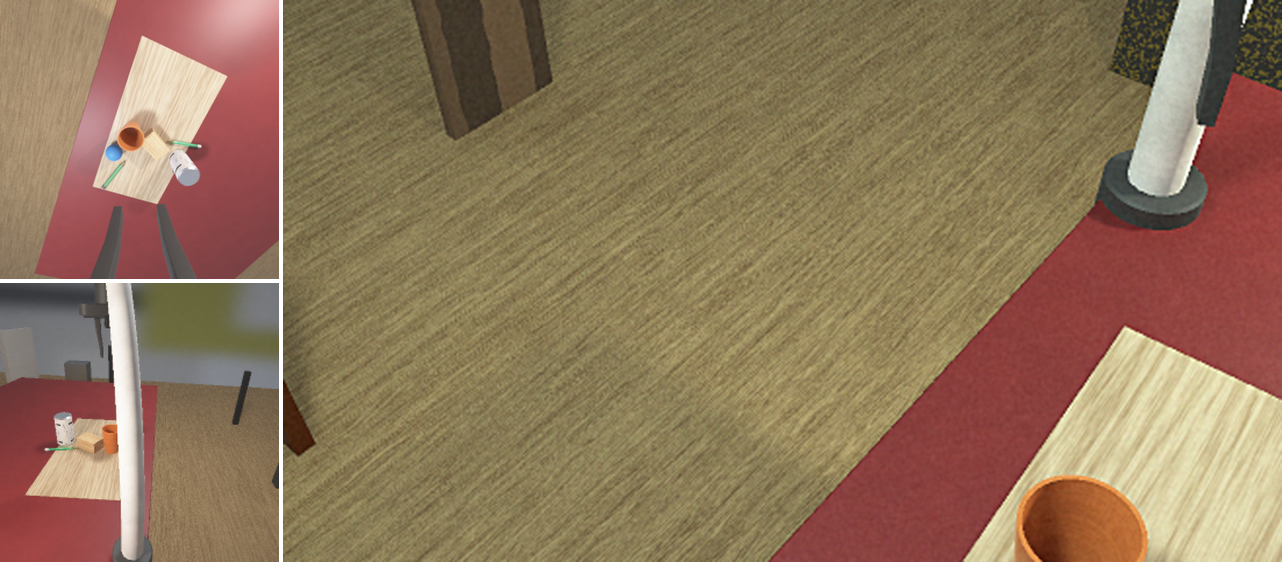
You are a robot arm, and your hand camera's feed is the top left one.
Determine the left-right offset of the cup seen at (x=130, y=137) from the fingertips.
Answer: 0.018 meters left
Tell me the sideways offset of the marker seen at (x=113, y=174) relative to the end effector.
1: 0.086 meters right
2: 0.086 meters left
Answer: 2
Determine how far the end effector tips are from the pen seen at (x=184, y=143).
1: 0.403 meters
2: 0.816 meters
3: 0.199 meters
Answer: 1
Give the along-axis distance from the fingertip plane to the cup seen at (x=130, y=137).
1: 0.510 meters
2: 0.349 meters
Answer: 2
